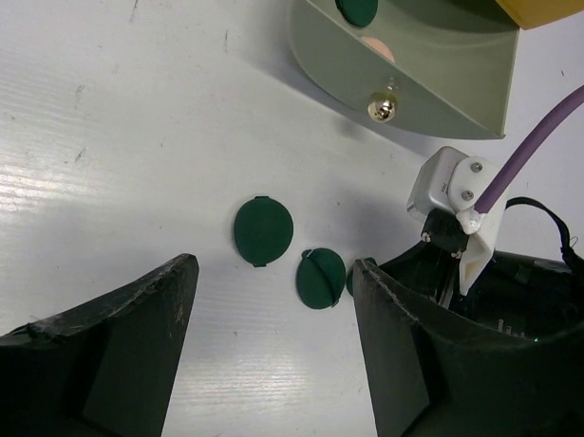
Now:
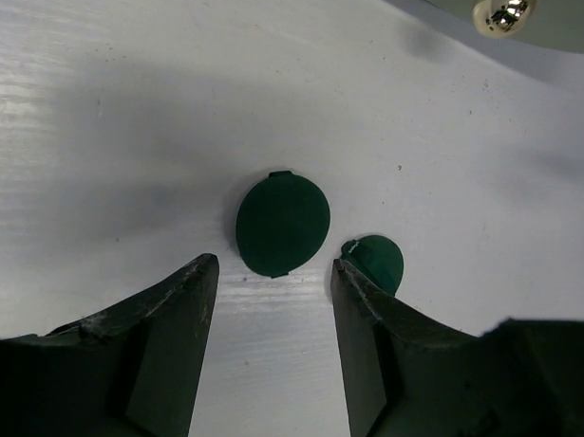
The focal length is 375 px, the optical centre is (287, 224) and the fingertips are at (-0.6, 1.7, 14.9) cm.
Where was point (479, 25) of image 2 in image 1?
[371, 116]
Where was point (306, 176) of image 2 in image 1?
[278, 200]
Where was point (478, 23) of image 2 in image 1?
[371, 115]
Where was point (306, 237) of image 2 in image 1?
[278, 240]
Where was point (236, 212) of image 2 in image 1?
[234, 219]
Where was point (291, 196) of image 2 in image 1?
[269, 212]
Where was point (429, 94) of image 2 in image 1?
[354, 159]
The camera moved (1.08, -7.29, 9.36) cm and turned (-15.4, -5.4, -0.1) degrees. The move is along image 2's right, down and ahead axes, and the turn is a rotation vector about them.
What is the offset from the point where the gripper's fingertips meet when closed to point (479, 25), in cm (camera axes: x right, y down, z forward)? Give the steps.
In image 1: (371, 116)
Lens distortion: small
Corrected for the turn = (371, 116) rotated by (15.4, 5.4, 0.1) degrees = (423, -11)
Shift in x = 423 - 479 = -56 px
Pixels from centre = 423 - 287 = 136 px
Depth = (focal length * move right - pixels from centre * move ahead) / shift = (375 * 1.08 - 136 * 9.36) / (-56) = (405 - 1272.96) / (-56) = -867.96 / (-56) = 15.5 cm
Right of the camera: about 8.1 cm
Down from the camera: about -8.4 cm
Offset = (right, down, depth) - fingertips = (8.1, -8.4, 15.5) - (-0.6, 1.7, 14.9) = (8.7, -10.1, 0.6) cm
Would closing now pinch that exact spot? no
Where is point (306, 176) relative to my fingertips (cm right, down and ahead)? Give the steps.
In image 1: (278, 200)
Lens distortion: small
Corrected for the turn = (278, 200) rotated by (15.4, 5.4, 0.1) degrees = (314, 94)
Shift in y = 94 - 176 = -82 px
Pixels from centre = 94 - 224 = -130 px
Depth = (focal length * move down - pixels from centre * move ahead) / shift = (375 * (-7.29) - (-130) * 9.36) / (-82) = (-2733.75 - (-1216.8)) / (-82) = -1516.95 / (-82) = 18.5 cm
Right of the camera = (x - centre x) * depth / focal length = (306 - 287) * 18.5 / 375 = 0.9 cm
Down from the camera = (y - centre y) * depth / focal length = (176 - 224) * 18.5 / 375 = -2.4 cm
Offset = (right, down, depth) - fingertips = (0.9, -2.4, 18.5) - (-0.6, 1.7, 14.9) = (1.5, -4.1, 3.6) cm
Would closing now pinch that exact spot? no
